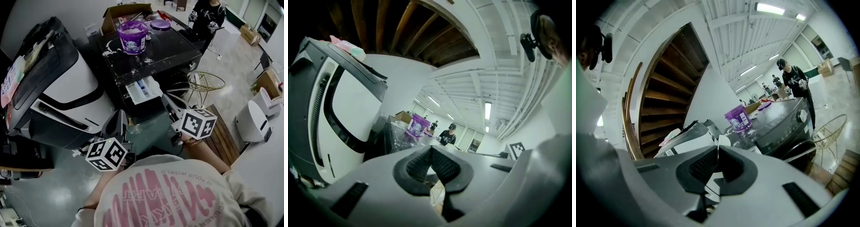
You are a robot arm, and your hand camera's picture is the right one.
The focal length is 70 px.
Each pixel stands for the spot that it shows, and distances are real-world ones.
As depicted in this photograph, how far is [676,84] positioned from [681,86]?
0.157m

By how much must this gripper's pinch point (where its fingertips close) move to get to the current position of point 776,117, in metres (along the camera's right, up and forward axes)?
(0.318, 0.028, 0.180)

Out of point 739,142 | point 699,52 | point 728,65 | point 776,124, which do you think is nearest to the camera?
point 776,124

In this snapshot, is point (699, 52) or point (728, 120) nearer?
point (728, 120)

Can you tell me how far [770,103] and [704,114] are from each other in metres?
1.505

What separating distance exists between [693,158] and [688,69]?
1.670 metres

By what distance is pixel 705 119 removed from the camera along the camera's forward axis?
69.50 inches

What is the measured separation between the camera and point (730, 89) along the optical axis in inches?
67.41

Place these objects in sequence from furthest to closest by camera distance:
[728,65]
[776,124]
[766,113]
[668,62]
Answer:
[728,65], [668,62], [766,113], [776,124]

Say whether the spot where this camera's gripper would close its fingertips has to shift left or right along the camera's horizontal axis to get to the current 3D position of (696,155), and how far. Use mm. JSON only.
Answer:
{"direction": "left", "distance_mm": 18}

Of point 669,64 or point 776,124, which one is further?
point 669,64

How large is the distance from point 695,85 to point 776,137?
1911 millimetres

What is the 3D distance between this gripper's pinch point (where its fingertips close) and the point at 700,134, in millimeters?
486

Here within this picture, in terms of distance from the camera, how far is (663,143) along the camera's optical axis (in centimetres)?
58.4

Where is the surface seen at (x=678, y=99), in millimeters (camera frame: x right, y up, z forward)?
(-887, 296, 1377)

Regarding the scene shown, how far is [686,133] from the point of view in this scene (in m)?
0.531

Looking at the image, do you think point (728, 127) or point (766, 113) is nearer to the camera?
point (766, 113)

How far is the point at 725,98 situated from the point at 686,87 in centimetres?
105.1

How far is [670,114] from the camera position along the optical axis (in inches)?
48.46

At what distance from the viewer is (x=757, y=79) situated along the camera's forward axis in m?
3.976

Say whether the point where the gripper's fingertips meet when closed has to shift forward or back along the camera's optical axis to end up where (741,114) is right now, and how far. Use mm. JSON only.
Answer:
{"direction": "forward", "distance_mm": 325}

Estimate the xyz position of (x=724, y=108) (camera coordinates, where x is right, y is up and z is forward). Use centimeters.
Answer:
(16.9, 9.7, 172.3)

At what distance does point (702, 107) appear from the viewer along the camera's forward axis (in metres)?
1.760

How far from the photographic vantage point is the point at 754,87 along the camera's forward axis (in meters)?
4.139

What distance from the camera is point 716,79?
5.674ft

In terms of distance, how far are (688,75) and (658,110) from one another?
1.016 metres

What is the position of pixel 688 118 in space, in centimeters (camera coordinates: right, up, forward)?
(-83.2, -15.8, 180.2)
